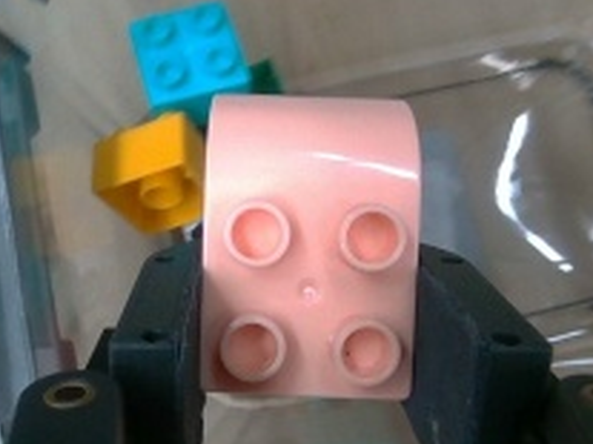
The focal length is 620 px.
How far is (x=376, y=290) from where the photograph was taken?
0.10 m

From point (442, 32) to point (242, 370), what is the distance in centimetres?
21.5

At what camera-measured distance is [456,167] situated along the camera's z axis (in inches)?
10.40

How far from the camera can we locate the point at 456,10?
0.28m

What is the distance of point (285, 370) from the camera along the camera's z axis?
0.10 metres

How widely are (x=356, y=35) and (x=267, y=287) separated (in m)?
0.20

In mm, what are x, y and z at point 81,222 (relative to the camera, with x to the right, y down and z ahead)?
(-94, 0, 264)

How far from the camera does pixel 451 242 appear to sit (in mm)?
259

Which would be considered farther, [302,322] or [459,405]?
[302,322]

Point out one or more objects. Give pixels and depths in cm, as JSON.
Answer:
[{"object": "pink block", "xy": [313, 267], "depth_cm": 10.2}, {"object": "yellow block", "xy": [153, 173], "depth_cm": 18.2}, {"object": "teal block", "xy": [190, 52], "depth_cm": 19.4}]

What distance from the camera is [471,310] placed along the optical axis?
8.3 centimetres

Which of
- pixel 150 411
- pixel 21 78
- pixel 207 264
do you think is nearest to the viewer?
pixel 150 411

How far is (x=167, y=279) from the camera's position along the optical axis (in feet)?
0.30

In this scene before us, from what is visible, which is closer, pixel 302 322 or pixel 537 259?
pixel 302 322

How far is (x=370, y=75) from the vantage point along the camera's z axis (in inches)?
10.72

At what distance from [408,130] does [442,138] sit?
16.6cm

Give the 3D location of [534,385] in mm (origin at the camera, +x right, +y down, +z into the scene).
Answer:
(28, 20, 76)
